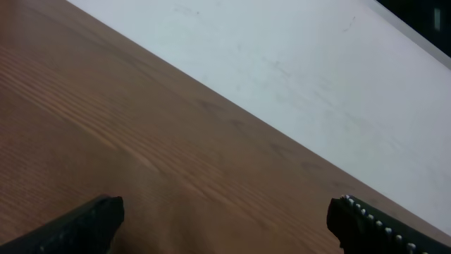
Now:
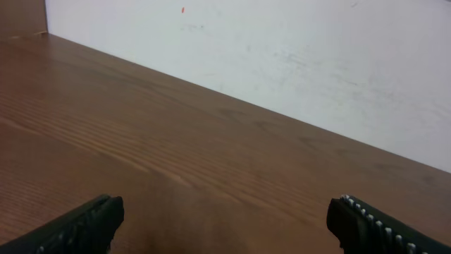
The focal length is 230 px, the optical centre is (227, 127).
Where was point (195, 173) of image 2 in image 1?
[164, 159]
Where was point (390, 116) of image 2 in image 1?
[353, 140]
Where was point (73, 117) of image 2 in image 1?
[40, 74]
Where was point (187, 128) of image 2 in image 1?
[164, 112]
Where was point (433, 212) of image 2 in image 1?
hidden
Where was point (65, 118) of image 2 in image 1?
[31, 74]
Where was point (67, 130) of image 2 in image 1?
[30, 87]
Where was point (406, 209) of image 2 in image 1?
hidden
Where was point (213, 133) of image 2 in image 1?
[189, 123]
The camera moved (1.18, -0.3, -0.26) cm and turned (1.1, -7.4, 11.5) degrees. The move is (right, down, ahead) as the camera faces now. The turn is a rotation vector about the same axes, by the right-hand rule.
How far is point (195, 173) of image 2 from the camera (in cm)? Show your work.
Match in image 1: (164, 159)
Lens distortion: small
Without the rotation = (164, 159) rotated by (-1.1, 7.4, -11.5) degrees = (203, 171)
Shift in x = 203 - 195 = 8 px, too small to triangulate
Depth: about 34.7 cm
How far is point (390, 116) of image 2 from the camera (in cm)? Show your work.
Match in image 1: (353, 140)
Lens distortion: small
Without the rotation = (353, 140) rotated by (-1.1, 7.4, -11.5) degrees = (395, 115)
Shift in x = 395 - 390 = 5 px, too small to triangulate
Depth: about 59.1 cm
